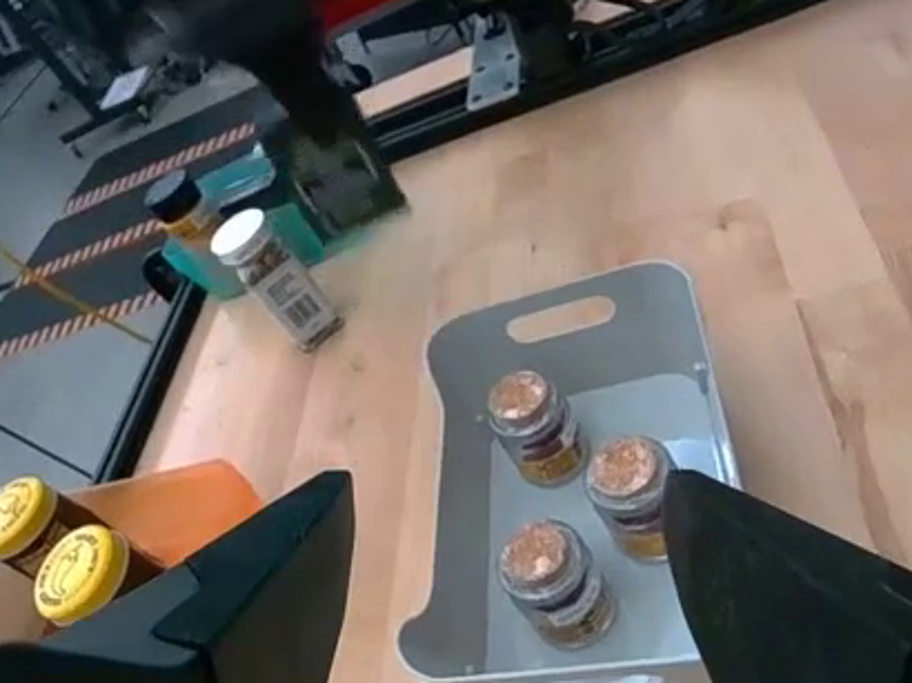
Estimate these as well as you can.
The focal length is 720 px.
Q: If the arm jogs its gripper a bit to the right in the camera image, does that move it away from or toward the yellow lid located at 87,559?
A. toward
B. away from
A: B
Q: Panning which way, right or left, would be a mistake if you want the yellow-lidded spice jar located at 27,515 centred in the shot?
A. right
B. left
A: A
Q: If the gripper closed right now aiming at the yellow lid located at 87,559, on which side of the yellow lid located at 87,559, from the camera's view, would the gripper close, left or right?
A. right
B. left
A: A
